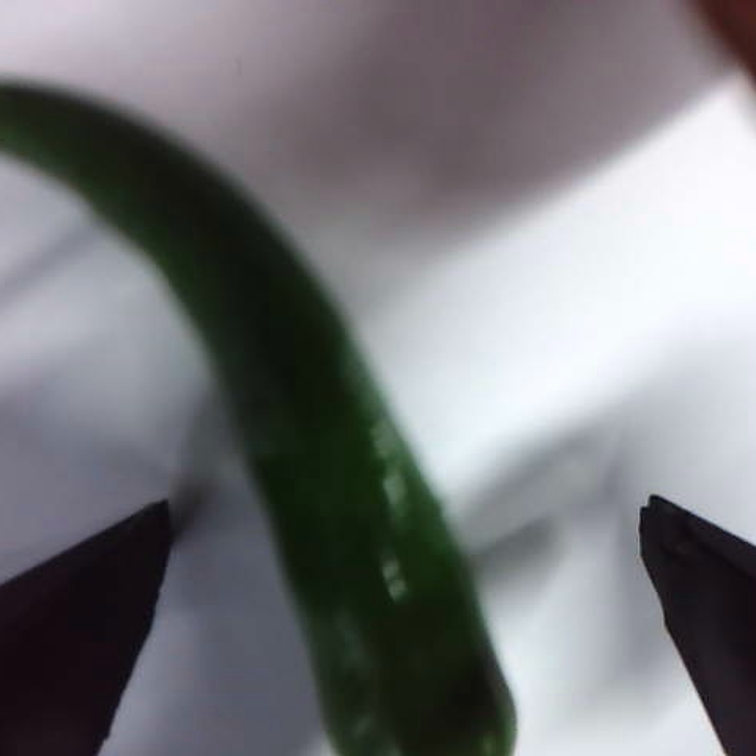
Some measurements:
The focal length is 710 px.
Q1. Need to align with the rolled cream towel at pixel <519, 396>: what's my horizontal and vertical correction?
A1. I can't see the rolled cream towel here.

Q2. Check whether the camera can see a cucumber. Return a boolean.
A2. True

